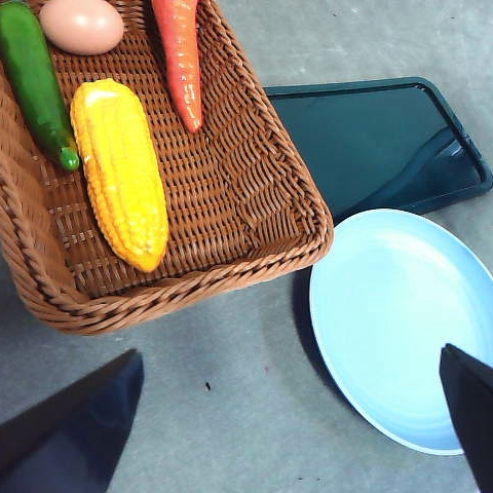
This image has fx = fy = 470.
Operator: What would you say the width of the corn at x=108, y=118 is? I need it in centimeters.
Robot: Roughly 4.4 centimeters
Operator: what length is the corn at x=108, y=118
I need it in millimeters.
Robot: Roughly 134 millimeters
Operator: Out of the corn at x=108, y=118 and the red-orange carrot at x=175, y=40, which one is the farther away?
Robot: The red-orange carrot
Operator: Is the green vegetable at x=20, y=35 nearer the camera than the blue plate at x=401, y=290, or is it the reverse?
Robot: The green vegetable
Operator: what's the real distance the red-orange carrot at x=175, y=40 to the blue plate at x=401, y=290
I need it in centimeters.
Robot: Roughly 27.9 centimeters
